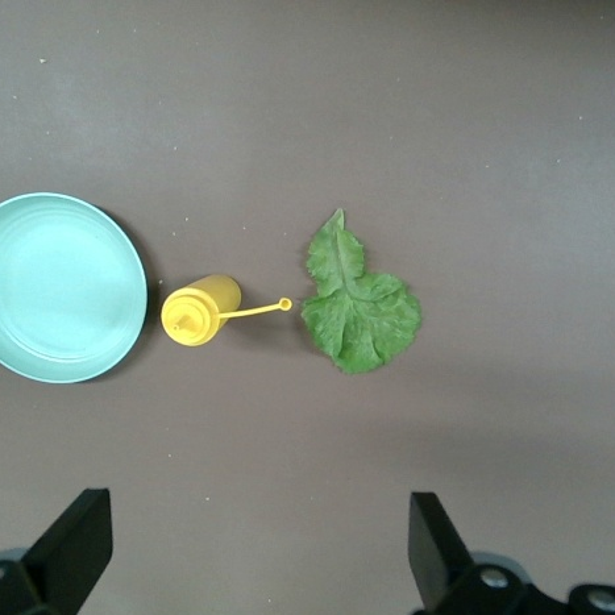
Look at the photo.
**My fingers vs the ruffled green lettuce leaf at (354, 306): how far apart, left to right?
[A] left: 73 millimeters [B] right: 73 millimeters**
[B] right: 73 millimeters

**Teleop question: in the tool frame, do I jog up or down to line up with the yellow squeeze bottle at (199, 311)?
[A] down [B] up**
[B] up

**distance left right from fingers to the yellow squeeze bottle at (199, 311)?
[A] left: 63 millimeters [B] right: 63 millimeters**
[A] left: 63 millimeters

